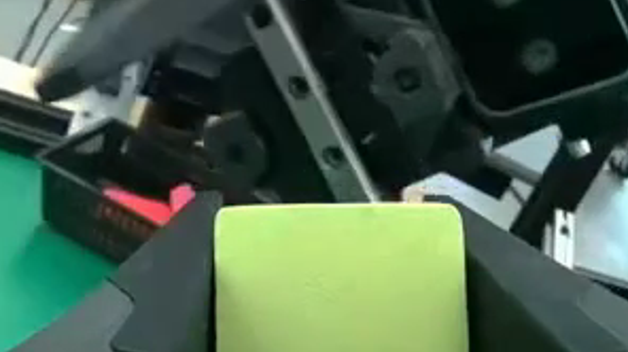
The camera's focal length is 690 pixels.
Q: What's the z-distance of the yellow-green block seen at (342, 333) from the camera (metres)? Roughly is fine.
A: 0.09 metres
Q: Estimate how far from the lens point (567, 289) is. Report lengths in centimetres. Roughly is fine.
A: 8 centimetres
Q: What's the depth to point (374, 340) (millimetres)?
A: 86 millimetres
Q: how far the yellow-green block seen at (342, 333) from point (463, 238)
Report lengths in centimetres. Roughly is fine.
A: 2 centimetres
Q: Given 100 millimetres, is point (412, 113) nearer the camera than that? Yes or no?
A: no
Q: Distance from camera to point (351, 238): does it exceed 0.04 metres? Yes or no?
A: yes
